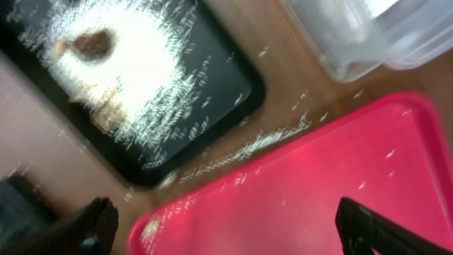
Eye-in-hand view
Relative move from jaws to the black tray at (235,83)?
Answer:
Right 0.010 meters, up 0.003 meters and forward 0.185 meters
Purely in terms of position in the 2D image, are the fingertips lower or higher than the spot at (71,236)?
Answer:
Higher
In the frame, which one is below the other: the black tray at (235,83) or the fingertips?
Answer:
The fingertips
